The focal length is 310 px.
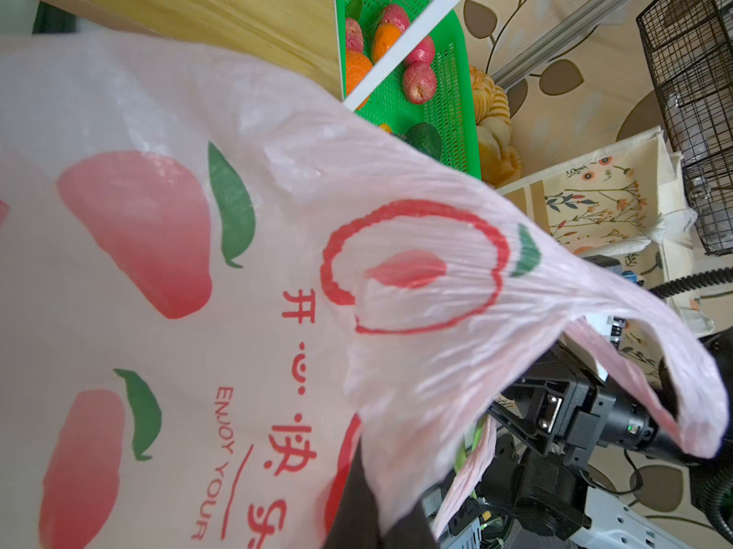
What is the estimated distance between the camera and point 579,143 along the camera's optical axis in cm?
64.1

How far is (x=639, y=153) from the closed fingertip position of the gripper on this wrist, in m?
0.413

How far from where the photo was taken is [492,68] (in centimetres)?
73.6

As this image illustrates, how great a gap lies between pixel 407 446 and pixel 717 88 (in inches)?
28.35

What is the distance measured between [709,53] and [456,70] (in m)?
0.388

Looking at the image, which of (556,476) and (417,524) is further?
(556,476)

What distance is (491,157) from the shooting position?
60.2 cm

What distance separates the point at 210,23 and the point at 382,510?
0.799ft

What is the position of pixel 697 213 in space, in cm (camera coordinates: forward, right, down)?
(40.3, 46.4, -8.0)

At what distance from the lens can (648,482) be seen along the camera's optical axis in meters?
0.555

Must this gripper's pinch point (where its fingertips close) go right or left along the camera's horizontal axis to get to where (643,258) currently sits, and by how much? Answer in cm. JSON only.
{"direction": "right", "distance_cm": 31.0}

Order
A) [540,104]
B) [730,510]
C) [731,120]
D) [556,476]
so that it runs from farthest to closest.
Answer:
[540,104], [731,120], [556,476], [730,510]

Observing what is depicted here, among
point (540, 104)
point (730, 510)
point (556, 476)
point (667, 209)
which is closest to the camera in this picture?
point (730, 510)

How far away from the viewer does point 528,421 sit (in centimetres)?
23.3

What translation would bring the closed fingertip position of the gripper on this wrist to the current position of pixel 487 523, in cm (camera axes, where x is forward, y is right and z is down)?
(38.0, 18.8, 31.7)

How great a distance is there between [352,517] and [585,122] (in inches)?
32.27

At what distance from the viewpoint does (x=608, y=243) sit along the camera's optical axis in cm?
36.0

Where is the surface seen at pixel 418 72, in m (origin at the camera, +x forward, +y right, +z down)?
(0.513, 0.089, -0.319)

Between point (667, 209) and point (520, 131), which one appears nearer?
point (667, 209)

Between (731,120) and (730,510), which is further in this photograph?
(731,120)

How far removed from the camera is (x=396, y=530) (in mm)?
59

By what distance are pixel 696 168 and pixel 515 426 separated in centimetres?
47.3

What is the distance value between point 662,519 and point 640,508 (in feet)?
0.105

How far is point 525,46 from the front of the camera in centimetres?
68.4

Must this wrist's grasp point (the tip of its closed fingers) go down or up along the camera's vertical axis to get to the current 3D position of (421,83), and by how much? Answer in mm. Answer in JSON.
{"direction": "up", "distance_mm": 352}

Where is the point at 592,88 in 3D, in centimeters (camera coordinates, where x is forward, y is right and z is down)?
(62.2, 47.8, -36.7)

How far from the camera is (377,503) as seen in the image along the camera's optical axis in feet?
0.216
